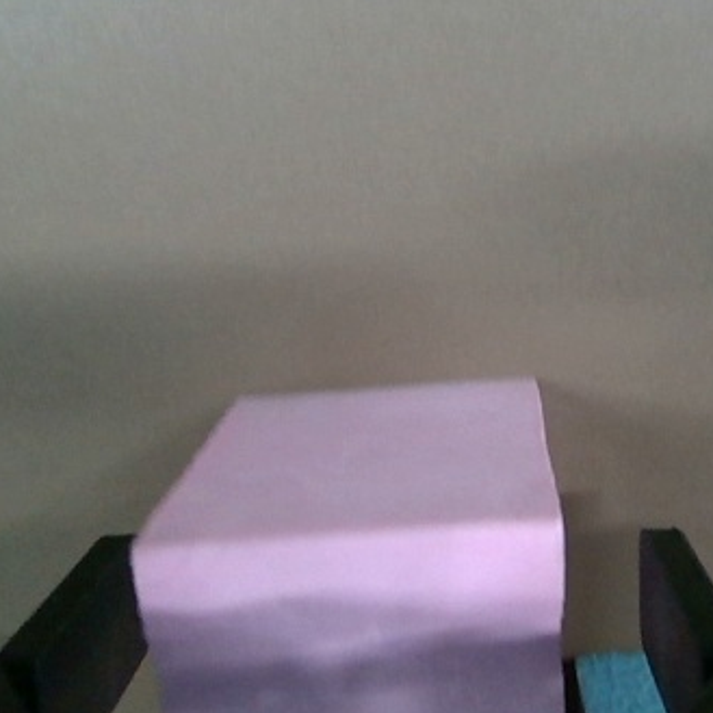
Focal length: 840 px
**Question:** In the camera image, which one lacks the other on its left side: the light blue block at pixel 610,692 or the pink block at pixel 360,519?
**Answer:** the pink block

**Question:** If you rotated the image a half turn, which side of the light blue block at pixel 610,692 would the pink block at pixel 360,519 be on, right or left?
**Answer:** right

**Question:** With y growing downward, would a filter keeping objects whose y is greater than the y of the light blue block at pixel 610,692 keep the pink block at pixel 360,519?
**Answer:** no

